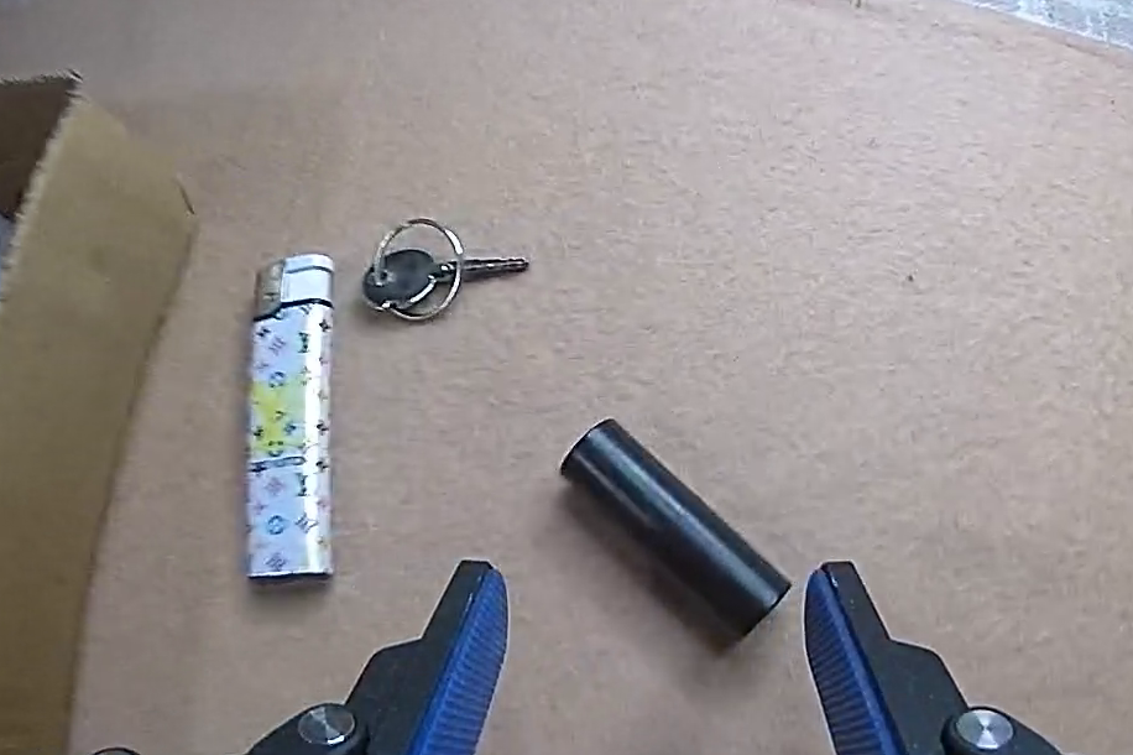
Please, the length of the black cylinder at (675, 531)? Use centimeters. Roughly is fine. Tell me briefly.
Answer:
Measured end to end, the black cylinder at (675, 531) is approximately 5 cm.
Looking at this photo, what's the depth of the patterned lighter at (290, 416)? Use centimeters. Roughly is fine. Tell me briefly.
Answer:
The patterned lighter at (290, 416) is at a depth of 17 cm.
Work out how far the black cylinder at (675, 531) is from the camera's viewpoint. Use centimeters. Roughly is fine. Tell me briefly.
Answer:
Relative to the camera, the black cylinder at (675, 531) sits at a depth of 15 cm.
